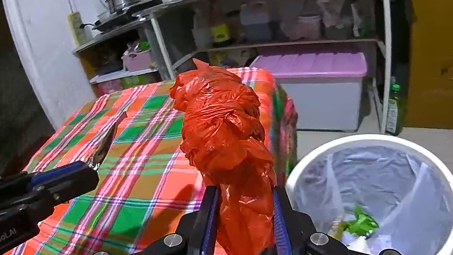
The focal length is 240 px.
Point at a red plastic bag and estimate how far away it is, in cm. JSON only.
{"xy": [223, 131], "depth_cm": 11.6}
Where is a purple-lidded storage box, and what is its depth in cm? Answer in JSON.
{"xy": [322, 81], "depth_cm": 94.9}
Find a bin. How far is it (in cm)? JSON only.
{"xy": [400, 182], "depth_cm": 33.6}
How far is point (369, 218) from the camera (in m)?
0.384
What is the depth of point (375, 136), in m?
0.345
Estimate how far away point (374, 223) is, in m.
0.378
